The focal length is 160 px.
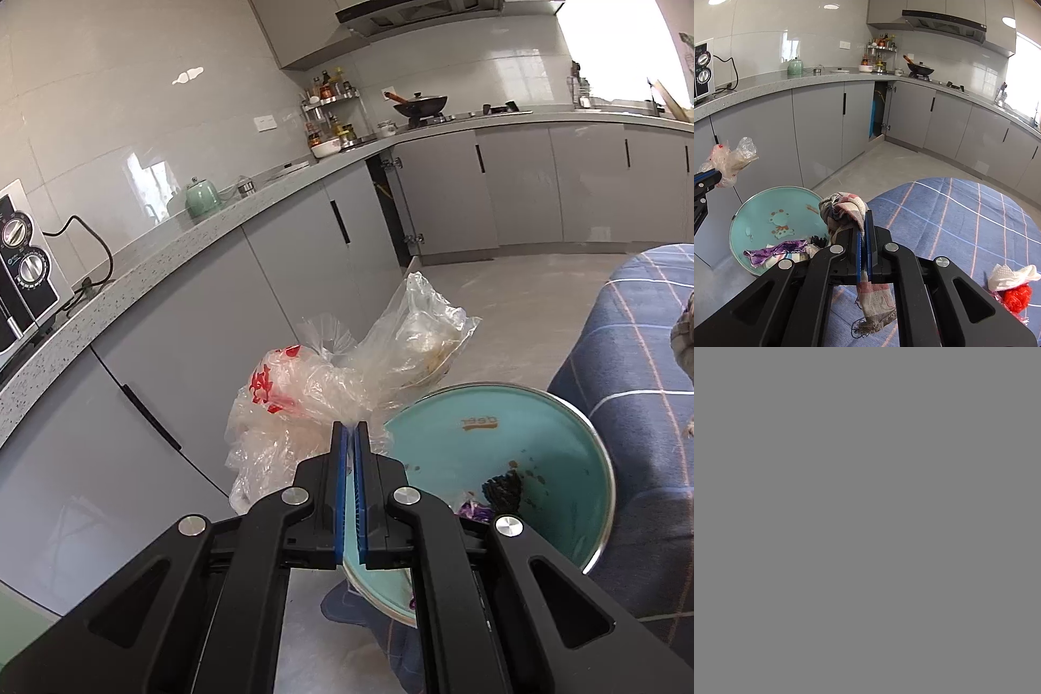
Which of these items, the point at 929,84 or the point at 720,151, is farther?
the point at 929,84

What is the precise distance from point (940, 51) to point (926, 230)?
2.210 m

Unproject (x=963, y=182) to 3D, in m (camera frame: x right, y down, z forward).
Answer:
(0.264, 0.026, 0.402)

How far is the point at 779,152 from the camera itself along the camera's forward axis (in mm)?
738

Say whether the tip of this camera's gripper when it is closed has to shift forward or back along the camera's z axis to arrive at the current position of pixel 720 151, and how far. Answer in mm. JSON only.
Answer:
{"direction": "forward", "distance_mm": 40}

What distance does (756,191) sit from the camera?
681 millimetres

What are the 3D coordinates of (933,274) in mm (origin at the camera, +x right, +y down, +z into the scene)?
(31, 47, 62)

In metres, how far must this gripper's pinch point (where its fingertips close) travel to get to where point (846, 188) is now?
1.124

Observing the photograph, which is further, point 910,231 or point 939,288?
point 910,231

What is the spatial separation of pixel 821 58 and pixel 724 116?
1.254 meters

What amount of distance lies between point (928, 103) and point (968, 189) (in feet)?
4.532

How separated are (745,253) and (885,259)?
12.45 inches

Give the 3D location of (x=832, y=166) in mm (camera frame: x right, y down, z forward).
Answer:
(-264, -55, 1214)

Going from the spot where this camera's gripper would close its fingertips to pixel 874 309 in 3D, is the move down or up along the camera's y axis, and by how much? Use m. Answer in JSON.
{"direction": "down", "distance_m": 0.054}

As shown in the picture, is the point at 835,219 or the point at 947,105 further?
the point at 947,105

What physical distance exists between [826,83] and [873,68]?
1441 millimetres

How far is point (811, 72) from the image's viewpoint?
46.57 inches

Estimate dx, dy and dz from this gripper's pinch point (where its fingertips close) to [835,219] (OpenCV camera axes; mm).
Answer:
(-19, -3, -9)

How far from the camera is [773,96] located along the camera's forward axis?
1.871 feet

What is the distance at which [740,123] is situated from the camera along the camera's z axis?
1.582 feet

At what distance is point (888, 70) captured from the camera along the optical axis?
1.979m

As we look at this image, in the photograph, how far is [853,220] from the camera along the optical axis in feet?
0.361

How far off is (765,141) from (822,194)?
0.615m

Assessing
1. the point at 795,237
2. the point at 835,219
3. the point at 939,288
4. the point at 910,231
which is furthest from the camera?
the point at 795,237

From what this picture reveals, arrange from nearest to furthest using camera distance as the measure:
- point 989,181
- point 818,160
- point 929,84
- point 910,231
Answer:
1. point 910,231
2. point 818,160
3. point 929,84
4. point 989,181

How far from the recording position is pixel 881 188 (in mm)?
1288

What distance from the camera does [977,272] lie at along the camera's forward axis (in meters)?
0.209
